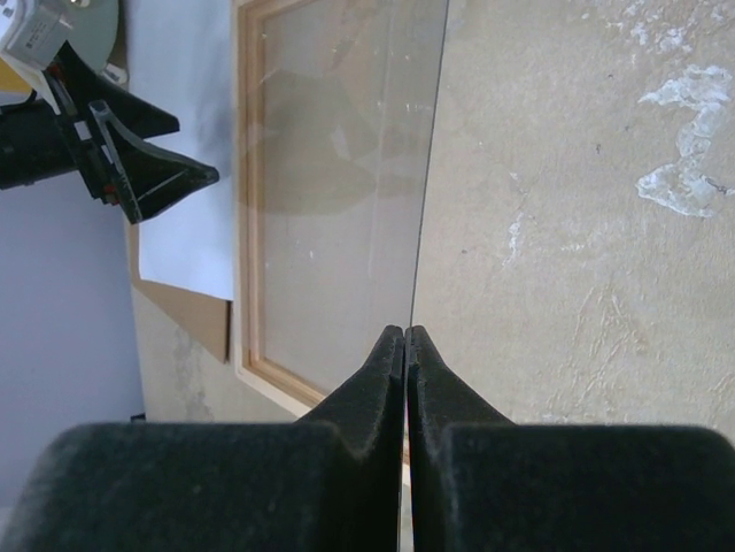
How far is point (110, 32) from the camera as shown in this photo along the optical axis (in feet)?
2.068

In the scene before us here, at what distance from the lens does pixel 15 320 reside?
0.713 m

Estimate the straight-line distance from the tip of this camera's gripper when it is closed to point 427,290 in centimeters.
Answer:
16.3

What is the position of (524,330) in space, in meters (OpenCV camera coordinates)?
(0.083, 0.029, 0.259)

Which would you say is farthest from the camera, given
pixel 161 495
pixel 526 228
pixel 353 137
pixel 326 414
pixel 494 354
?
pixel 353 137

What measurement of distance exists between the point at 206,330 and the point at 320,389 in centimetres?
21.3

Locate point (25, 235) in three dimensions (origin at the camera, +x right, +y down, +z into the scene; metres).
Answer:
(-0.465, -0.055, 0.719)

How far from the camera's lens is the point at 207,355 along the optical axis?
1.892 ft

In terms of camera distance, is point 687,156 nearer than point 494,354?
Yes

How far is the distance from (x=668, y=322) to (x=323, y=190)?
256 mm

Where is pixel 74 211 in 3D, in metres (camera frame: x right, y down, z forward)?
(-0.421, -0.093, 0.753)

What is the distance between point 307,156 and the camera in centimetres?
39.4

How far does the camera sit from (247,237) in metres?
0.459

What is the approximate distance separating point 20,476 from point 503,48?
82.1cm

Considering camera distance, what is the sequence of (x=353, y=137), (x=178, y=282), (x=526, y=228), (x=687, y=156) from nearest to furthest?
(x=687, y=156)
(x=526, y=228)
(x=353, y=137)
(x=178, y=282)

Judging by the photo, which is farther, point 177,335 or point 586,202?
point 177,335

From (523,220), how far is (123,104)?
393mm

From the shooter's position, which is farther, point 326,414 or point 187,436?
point 326,414

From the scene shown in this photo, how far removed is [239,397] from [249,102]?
289 mm

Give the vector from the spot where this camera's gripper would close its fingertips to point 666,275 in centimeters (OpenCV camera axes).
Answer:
(11.7, -1.8, 5.3)

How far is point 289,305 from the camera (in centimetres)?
43.5

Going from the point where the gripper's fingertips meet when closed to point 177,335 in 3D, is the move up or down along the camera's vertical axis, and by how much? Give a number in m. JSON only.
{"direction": "down", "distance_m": 0.056}

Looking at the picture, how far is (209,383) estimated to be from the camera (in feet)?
1.906

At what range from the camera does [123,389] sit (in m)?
0.797

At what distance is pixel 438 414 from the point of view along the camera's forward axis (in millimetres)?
80

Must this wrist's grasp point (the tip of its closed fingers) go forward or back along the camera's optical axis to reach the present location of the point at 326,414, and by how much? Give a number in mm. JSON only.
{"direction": "back", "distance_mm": 67}

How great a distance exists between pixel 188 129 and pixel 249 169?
151 millimetres
